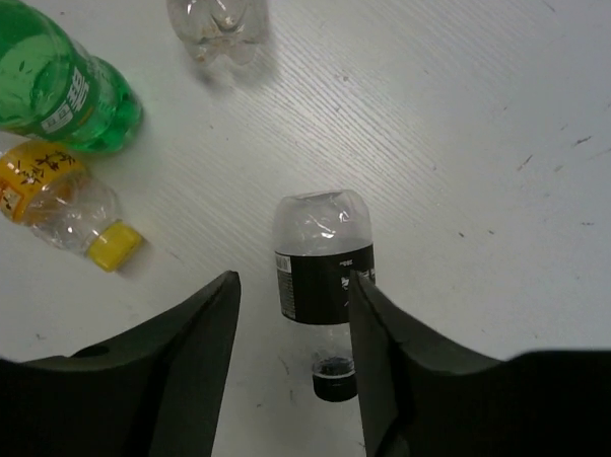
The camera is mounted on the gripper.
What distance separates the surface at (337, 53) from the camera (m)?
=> About 0.284 meters
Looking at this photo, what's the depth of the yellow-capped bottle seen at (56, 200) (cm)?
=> About 25.0 centimeters
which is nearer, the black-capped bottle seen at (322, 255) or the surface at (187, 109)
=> The black-capped bottle seen at (322, 255)
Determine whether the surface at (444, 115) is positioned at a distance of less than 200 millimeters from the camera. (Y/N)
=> N
